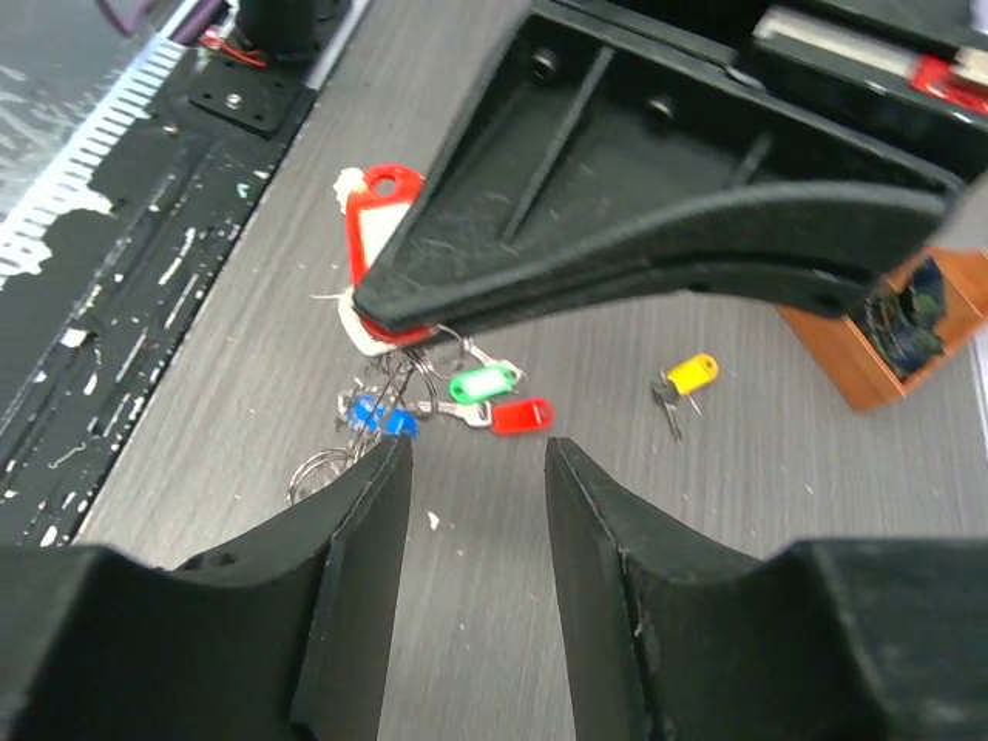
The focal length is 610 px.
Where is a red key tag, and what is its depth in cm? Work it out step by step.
Position in the image: (530, 416)
Endpoints: (492, 422), (553, 412)
Size in the image = sqrt((553 - 492)**2 + (422 - 412)**2) = 62 px
Physical size ~ 4.6 cm
Distance from the camera = focal length * physical size / size in the image = 610 * 4.6 / 62 = 45.3 cm
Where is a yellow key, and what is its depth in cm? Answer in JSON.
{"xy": [698, 371], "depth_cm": 50.0}
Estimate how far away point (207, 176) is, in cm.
44.4
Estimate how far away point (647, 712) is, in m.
0.066
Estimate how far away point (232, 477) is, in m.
0.369
